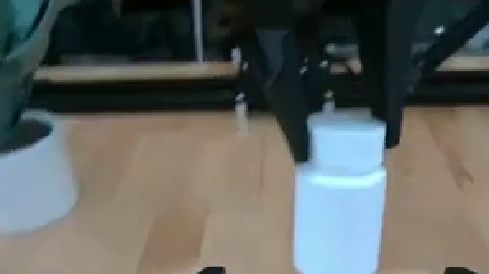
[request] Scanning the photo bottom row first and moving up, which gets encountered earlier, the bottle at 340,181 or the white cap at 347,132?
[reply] The bottle
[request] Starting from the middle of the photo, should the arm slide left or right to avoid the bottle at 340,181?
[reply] Left
